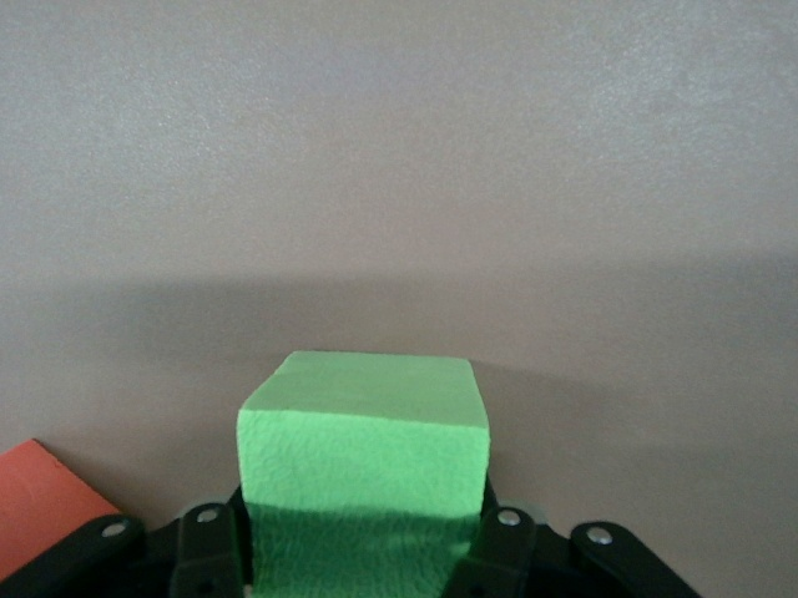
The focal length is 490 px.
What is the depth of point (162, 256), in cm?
16.7
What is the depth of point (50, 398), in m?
0.185
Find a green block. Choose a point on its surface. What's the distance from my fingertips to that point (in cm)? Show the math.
Where the fingertips would meet: pixel (372, 487), depth ≈ 16.4 cm
Green block: pixel (364, 447), depth ≈ 11.1 cm
Ahead = object depth - fingertip depth = 11.1 - 16.4 = -5.3 cm
Right of the fingertips ≈ 0.2 cm
Down from the fingertips ≈ -2.9 cm
Straight-line distance = sqrt(ahead^2 + right^2 + down^2) = sqrt((-5.3)^2 + 0.2^2 + (-2.9)^2) = 6.0 cm
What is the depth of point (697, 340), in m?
0.149
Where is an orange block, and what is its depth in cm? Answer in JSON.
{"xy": [45, 501], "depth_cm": 17.7}
